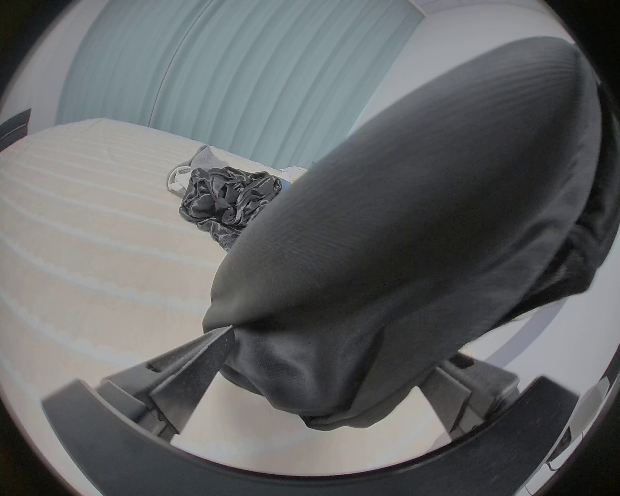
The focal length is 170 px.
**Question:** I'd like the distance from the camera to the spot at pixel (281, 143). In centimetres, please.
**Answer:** 134.5 centimetres

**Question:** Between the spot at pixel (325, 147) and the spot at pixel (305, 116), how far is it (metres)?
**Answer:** 0.352 metres

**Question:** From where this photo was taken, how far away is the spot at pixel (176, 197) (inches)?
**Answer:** 12.5 inches

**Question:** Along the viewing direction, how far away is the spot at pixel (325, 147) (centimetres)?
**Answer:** 148.5 centimetres

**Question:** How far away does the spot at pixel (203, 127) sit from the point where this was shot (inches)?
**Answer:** 41.9 inches

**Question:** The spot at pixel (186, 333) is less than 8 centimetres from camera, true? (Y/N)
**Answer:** N

